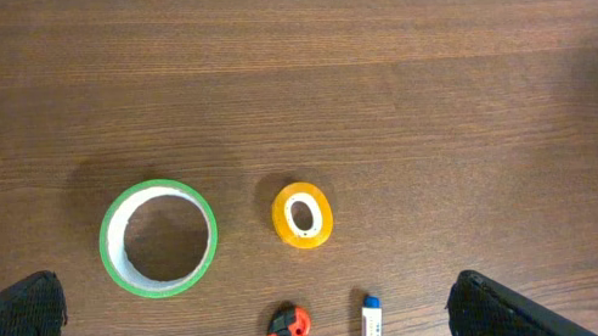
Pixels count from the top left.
[request] If I push the green tape from its right side, will it move toward the centre or away from the centre of the photo?
[reply] Away from the centre
[request] Moving the center of a region of interest from the orange cutter over to the green tape, is the horizontal move to the left or right?
[reply] Left
[request] Would the orange cutter have a smaller row number than the green tape in an image array where row 0 is the top?
[reply] No
